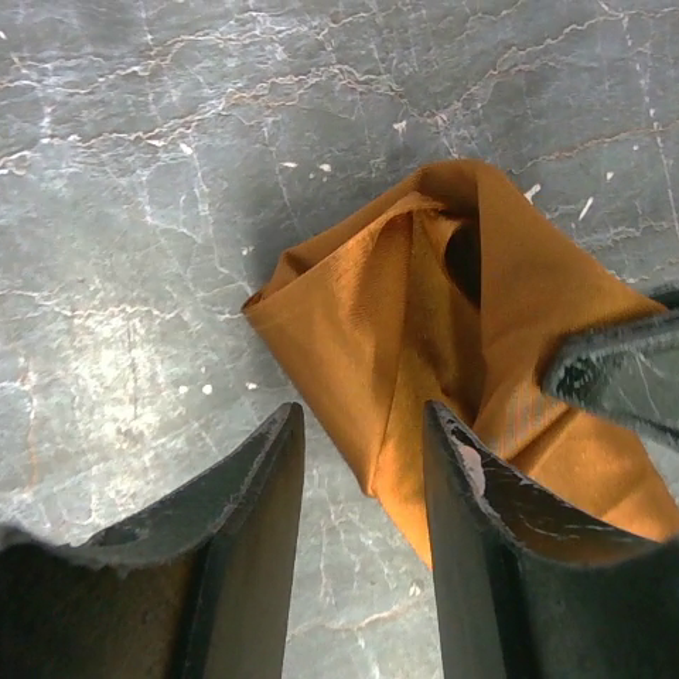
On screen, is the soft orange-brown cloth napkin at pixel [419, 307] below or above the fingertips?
Above
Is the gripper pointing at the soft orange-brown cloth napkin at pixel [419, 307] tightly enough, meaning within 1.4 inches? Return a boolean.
True
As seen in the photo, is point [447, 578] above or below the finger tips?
Below
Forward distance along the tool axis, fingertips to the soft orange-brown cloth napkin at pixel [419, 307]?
Approx. 0.038 meters
